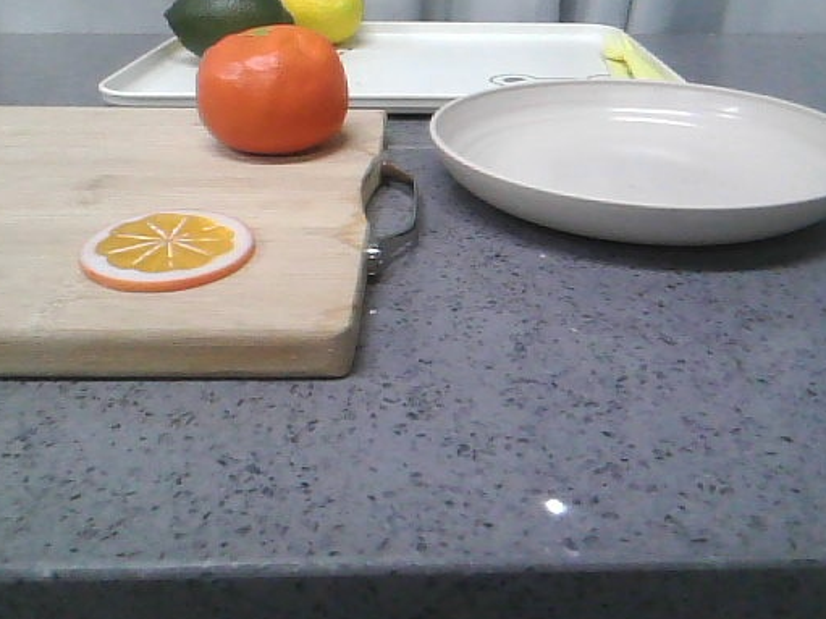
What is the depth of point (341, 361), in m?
0.234
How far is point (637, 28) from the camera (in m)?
0.759
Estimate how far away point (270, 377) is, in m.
0.234
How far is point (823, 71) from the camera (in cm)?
79.1
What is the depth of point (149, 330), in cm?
23.0
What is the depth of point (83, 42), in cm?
76.1
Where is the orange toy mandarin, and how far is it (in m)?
(265, 88), 0.343 m
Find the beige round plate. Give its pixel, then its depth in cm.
(752, 157), 40.6 cm
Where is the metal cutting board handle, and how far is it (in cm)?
(382, 172), 38.0 cm
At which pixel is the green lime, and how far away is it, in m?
(206, 12), 0.575 m
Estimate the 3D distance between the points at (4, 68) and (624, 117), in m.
0.624
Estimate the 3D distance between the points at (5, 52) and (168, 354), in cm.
66.3
